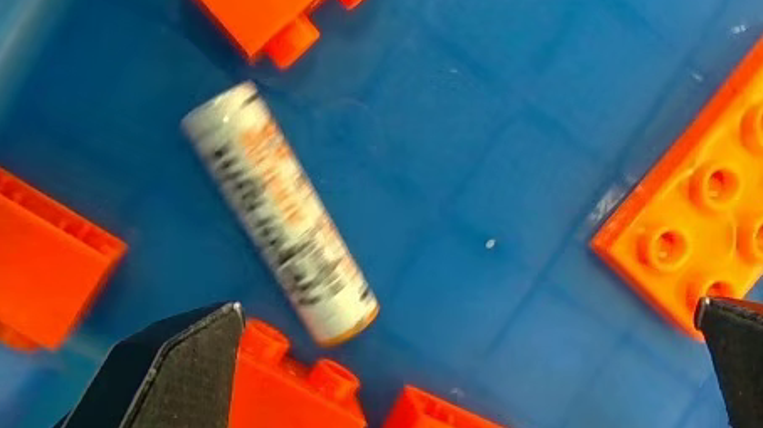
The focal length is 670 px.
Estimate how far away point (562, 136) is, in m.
0.14
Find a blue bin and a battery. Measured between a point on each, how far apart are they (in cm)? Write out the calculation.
Blue bin: at (557, 20), depth ≈ 13.5 cm
Battery: at (232, 130), depth ≈ 11.5 cm
Gap in the image plane ≈ 6.8 cm
Depth gap = 13.5 - 11.5 = 2.0 cm
Straight-line distance = √(gap in the image plane² + depth gap²) = √(6.8² + 2.0²) = 7.1 cm
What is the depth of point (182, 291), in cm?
12.7
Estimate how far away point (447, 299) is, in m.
0.14
